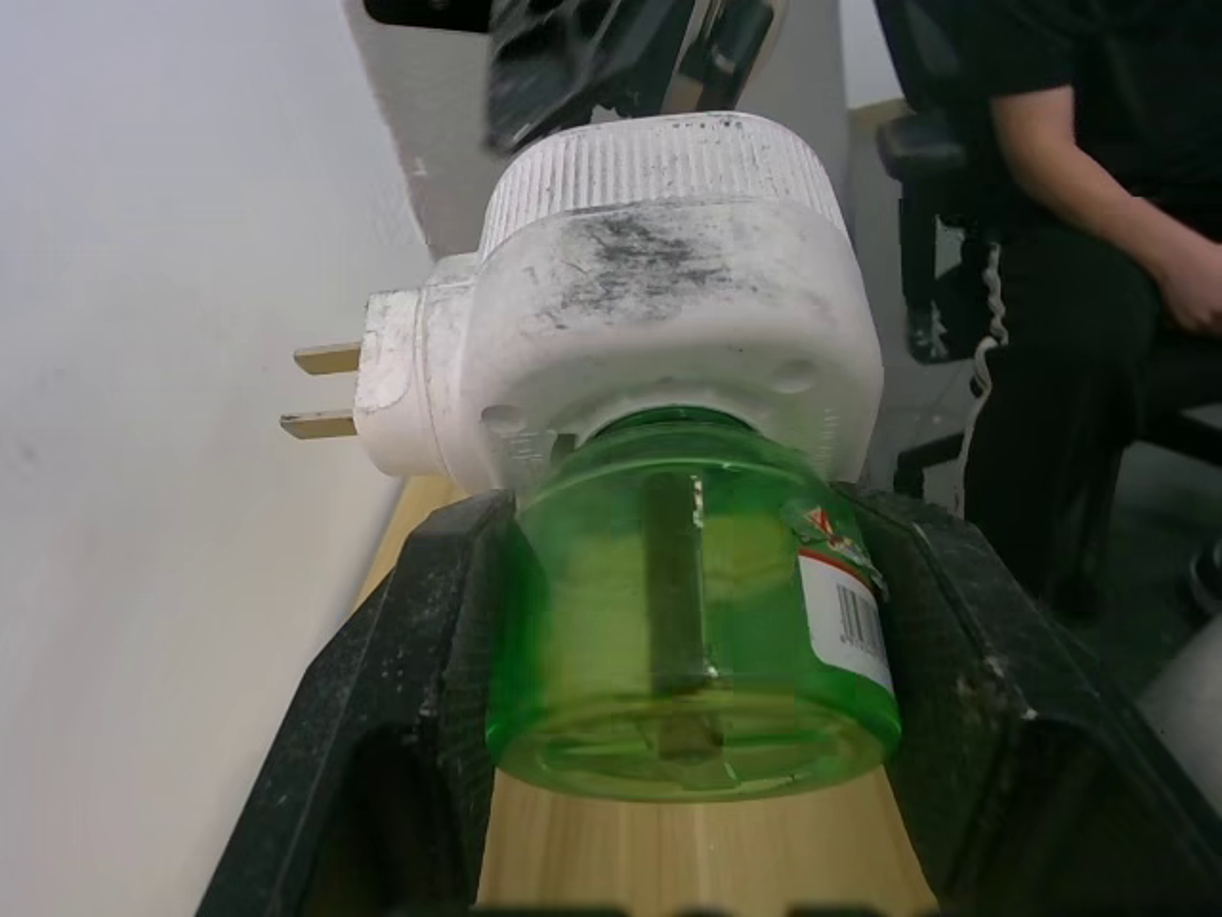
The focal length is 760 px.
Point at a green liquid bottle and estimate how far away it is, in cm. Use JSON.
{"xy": [694, 658], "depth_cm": 6.4}
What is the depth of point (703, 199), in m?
0.089
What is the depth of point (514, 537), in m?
0.079
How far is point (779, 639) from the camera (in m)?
0.066
